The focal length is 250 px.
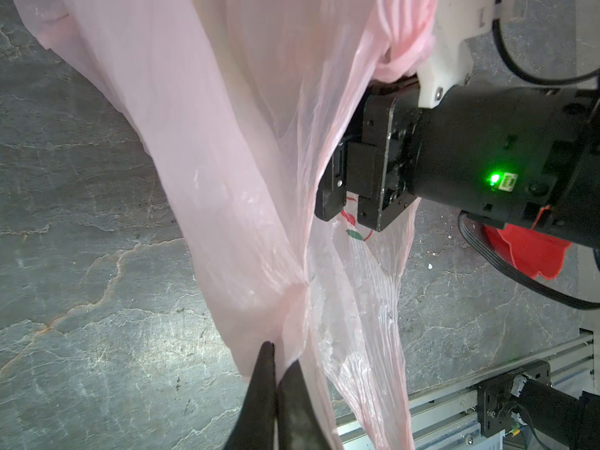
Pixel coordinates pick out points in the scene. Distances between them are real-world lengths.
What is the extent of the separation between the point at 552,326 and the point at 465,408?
279 mm

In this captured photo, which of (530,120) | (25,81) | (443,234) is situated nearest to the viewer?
(530,120)

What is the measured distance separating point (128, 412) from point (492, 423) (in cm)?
49.8

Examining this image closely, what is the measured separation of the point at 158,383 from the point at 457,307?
0.393 m

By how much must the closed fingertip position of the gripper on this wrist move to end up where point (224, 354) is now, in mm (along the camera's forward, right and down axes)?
(134, -60, 64)

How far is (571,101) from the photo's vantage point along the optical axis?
0.102 m

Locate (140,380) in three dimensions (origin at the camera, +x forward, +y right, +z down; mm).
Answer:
(197, -129, 117)

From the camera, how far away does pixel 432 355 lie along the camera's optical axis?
368mm

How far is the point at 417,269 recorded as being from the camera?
13.85 inches

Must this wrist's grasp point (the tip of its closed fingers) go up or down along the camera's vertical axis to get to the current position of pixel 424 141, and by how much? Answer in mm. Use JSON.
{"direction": "up", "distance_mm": 85}

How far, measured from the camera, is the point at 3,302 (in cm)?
15.6

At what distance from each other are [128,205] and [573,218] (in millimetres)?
257

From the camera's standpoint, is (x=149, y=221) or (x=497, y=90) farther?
(x=149, y=221)

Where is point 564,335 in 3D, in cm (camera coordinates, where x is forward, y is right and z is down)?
(55.9, 51.9, 20.3)

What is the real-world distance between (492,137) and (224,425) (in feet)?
0.921

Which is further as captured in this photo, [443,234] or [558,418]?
[558,418]

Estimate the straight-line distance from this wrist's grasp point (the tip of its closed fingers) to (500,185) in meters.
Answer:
0.116

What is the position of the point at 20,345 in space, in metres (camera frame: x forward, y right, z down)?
(0.161, -0.194, 0.078)

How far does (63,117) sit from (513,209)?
28.0cm

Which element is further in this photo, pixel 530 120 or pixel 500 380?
pixel 500 380

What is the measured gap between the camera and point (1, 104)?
15.1 centimetres

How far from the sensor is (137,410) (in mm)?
197

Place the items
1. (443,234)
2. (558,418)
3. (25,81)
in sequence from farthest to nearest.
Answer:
(558,418) → (443,234) → (25,81)

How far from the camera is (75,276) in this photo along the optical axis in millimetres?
174

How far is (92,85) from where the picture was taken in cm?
17.5

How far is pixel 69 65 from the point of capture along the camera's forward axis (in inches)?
6.60

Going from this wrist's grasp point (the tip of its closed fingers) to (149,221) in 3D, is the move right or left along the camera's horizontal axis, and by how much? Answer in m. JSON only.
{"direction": "left", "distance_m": 0.115}
